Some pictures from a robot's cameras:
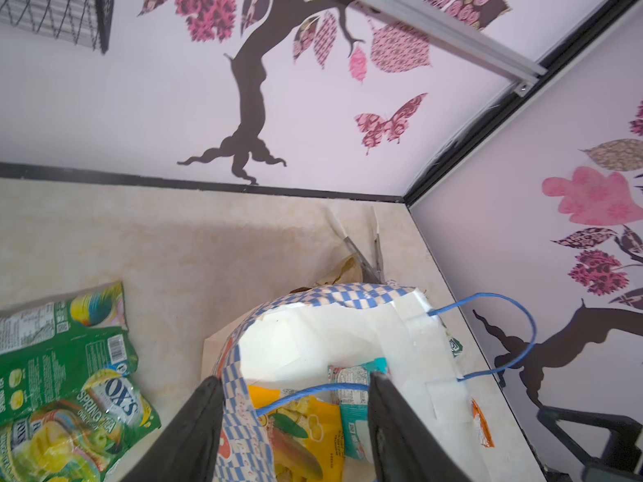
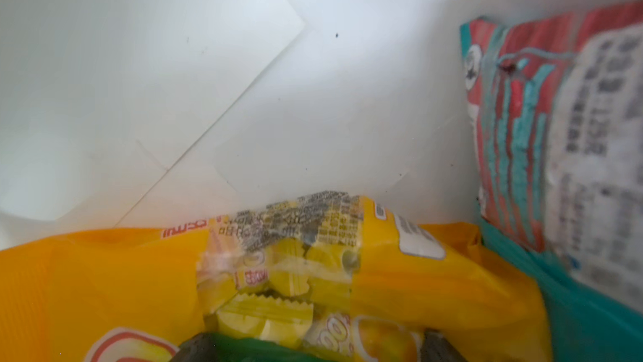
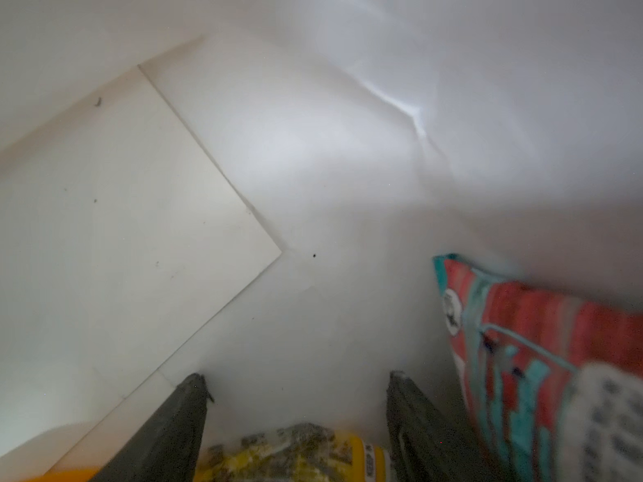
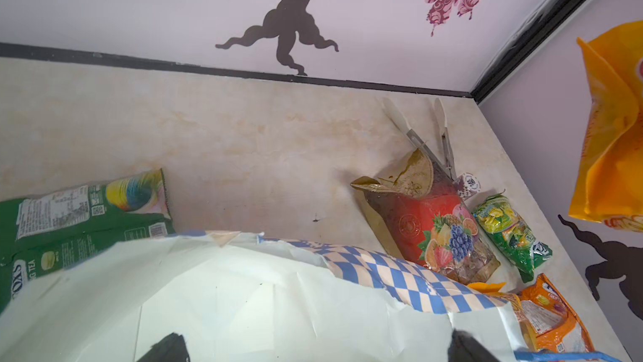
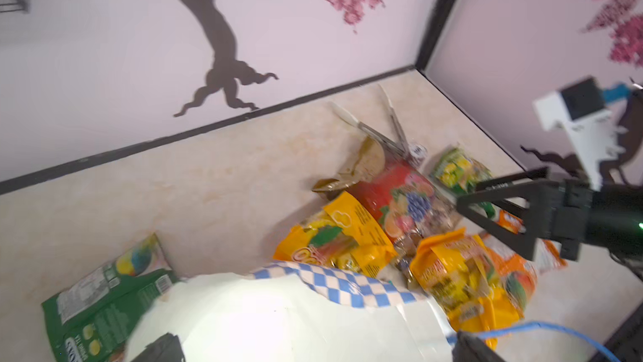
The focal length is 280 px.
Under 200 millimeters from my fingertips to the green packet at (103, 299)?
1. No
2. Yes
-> 1.
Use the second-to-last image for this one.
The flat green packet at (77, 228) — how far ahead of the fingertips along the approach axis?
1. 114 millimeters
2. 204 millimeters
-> 2.
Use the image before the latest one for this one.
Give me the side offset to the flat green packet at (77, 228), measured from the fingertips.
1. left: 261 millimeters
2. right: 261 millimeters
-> 1.
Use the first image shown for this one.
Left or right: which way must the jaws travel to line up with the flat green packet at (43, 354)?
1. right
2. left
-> 2.
